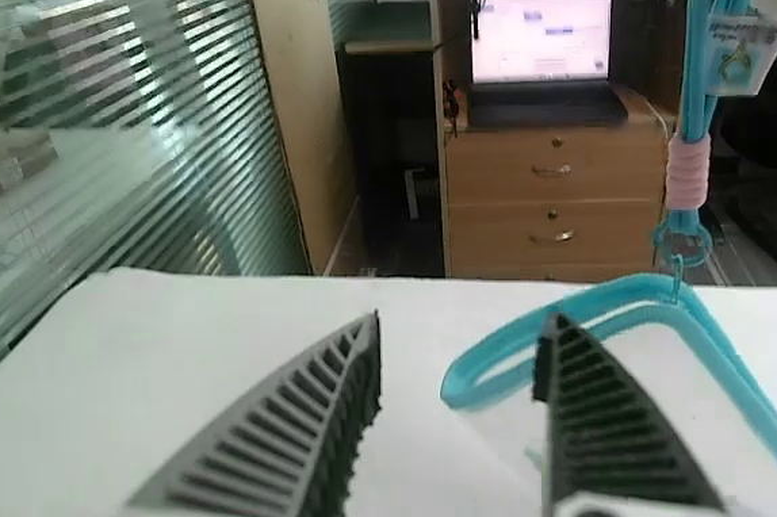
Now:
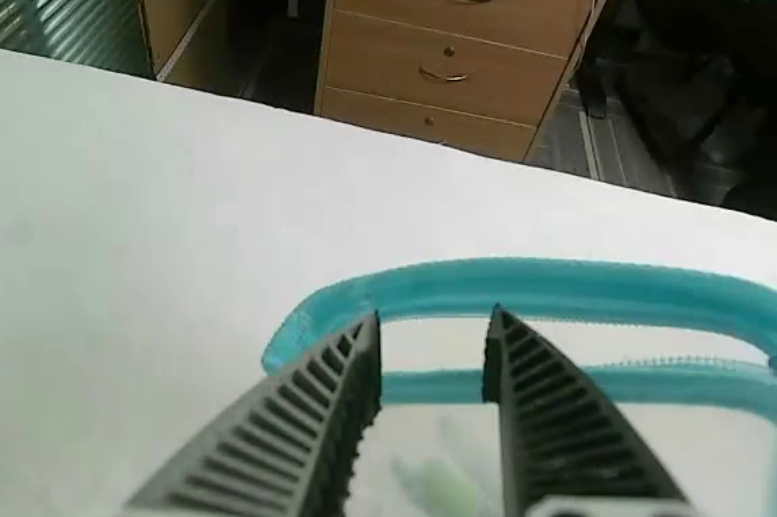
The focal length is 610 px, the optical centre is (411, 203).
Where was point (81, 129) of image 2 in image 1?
[299, 316]
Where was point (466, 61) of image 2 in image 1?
[569, 220]
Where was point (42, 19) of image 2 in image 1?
[239, 258]
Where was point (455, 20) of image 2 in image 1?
[551, 190]
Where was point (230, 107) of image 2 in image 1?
[390, 285]
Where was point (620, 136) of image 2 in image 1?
[748, 260]
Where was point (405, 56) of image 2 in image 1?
[515, 228]
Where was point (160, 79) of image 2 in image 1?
hidden
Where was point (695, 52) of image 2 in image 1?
out of view
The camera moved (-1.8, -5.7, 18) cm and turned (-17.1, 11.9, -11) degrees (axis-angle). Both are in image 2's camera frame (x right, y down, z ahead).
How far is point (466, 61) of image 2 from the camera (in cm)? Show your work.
Same point in image 1: (569, 220)
Lens distortion: small
With the camera's turn undone = (569, 220) rotated by (17.1, -11.9, 11) degrees = (453, 55)
Shift in x = 453 - 466 = -13 px
Pixels from centre = 453 - 411 = 42 px
Depth = (focal length * move right - pixels from centre * move ahead) / shift = (610 * (-1.8) - 42 * 18) / (-13) = (-1098 - 756) / (-13) = -1854 / (-13) = 142.6 cm
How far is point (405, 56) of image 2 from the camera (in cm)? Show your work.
Same point in image 1: (515, 228)
Lens distortion: small
With the camera's turn undone = (515, 228) rotated by (17.1, -11.9, 11) degrees = (399, 51)
Shift in x = 399 - 405 = -6 px, too small to triangulate
Estimated depth ≈ 140.2 cm
